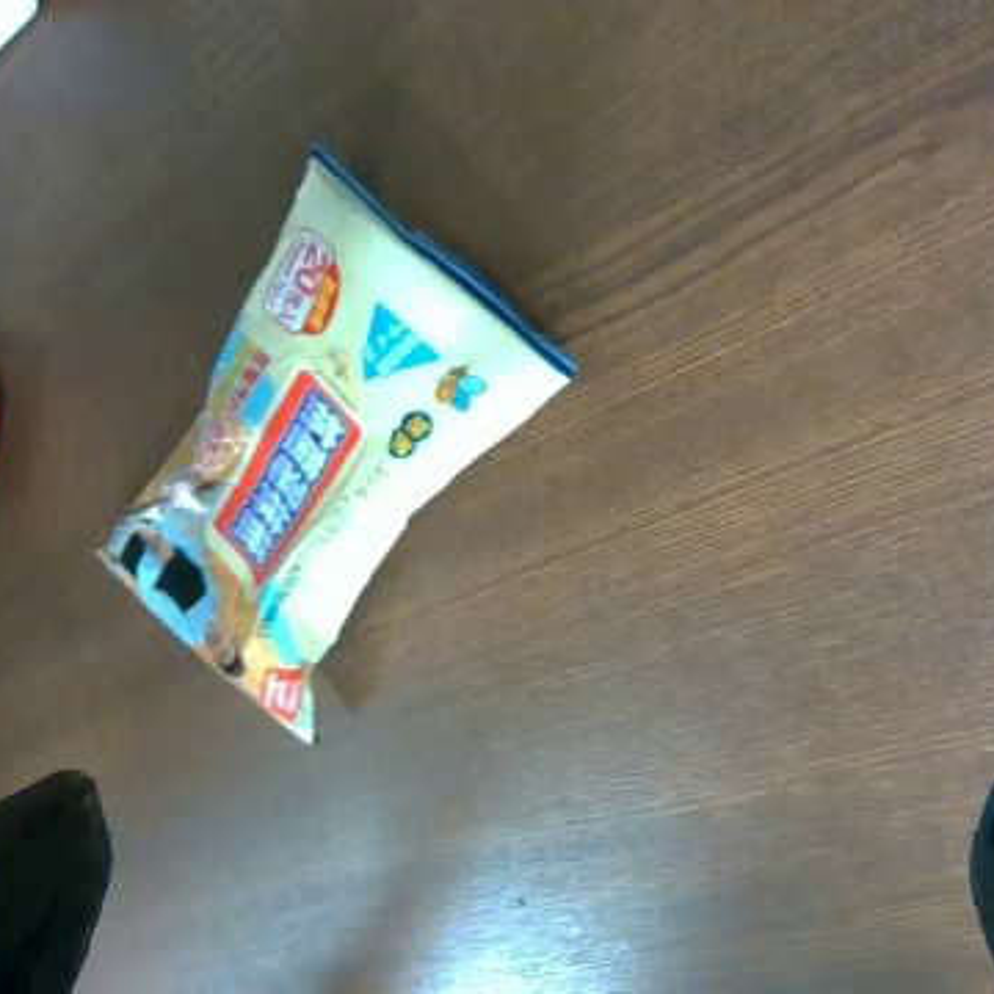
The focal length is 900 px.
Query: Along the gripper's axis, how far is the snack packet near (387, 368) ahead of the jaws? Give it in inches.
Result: About 9.9 inches along the axis.
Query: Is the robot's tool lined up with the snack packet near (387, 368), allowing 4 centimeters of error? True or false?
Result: false
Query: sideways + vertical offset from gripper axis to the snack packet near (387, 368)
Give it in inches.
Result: You'd move 2.2 inches to the left and 1.0 inches down.
